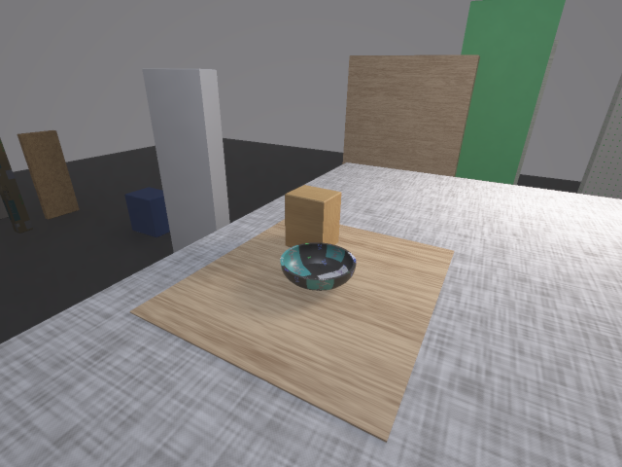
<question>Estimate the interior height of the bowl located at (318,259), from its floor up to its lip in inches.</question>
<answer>1</answer>
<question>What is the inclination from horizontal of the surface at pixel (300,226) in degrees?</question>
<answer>90</answer>
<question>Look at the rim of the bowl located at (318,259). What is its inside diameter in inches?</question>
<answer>3</answer>
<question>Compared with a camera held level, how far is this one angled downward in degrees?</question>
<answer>25</answer>
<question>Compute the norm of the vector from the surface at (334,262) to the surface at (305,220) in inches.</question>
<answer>3</answer>
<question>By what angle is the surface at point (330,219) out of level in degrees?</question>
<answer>90</answer>
